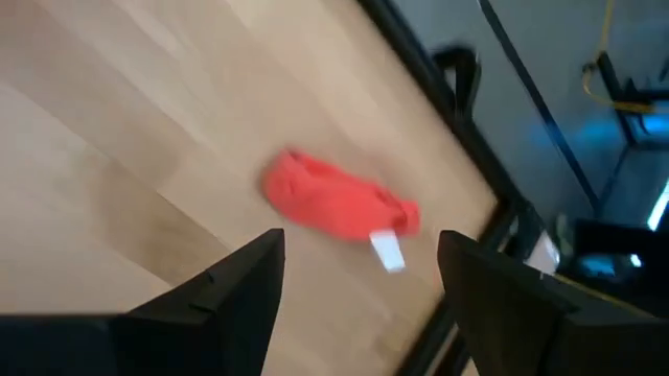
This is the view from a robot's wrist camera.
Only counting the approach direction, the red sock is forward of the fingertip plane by 6.9in.
